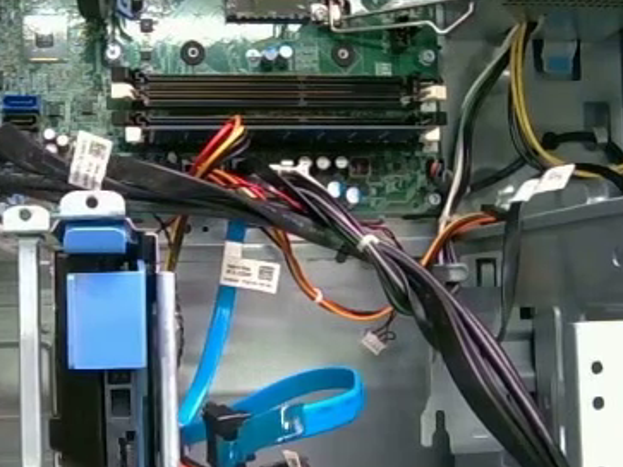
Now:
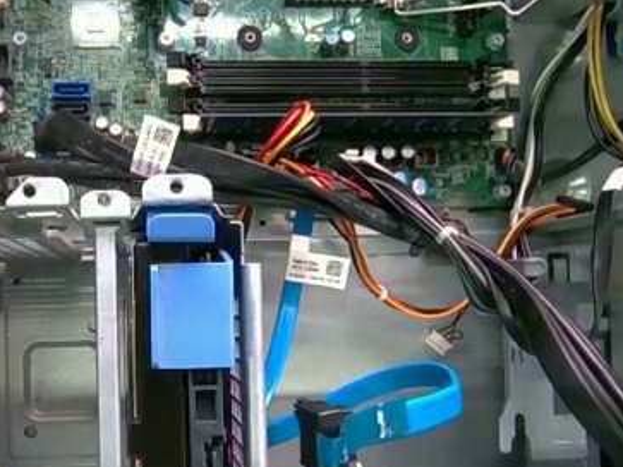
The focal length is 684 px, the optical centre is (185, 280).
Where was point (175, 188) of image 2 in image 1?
[91, 203]
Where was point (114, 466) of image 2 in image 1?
[34, 458]
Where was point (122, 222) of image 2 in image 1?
[43, 234]
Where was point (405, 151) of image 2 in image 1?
[339, 162]
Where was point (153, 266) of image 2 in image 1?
[70, 276]
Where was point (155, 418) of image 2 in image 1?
[73, 414]
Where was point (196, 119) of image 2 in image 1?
[138, 131]
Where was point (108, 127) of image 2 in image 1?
[56, 138]
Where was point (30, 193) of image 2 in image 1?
out of view
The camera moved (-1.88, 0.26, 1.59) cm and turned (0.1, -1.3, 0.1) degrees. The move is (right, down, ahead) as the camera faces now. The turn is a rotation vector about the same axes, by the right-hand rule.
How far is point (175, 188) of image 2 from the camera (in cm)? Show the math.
In image 1: (91, 203)
Lens distortion: small
Corrected for the turn = (91, 203) rotated by (-0.1, 1.3, -0.1) degrees = (107, 205)
Parallax in x = 107 - 175 = -68 px
Pixels from centre = 107 - 185 = -78 px
Depth = (focal length × move right - pixels from centre × move ahead) / parallax = (684 × (-1.88) - (-78) × 1.59) / (-68) = (-1285.92 - (-124.02)) / (-68) = -1161.9 / (-68) = 17.1 cm
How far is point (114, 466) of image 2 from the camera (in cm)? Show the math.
In image 1: (34, 458)
Lens distortion: small
Corrected for the turn = (34, 458) rotated by (-0.1, 1.3, -0.1) degrees = (50, 459)
Parallax in x = 50 - 114 = -64 px
Pixels from centre = 50 - 185 = -135 px
Depth = (focal length × move right - pixels from centre × move ahead) / parallax = (684 × (-1.88) - (-135) × 1.59) / (-64) = (-1285.92 - (-214.65)) / (-64) = -1071.27 / (-64) = 16.7 cm
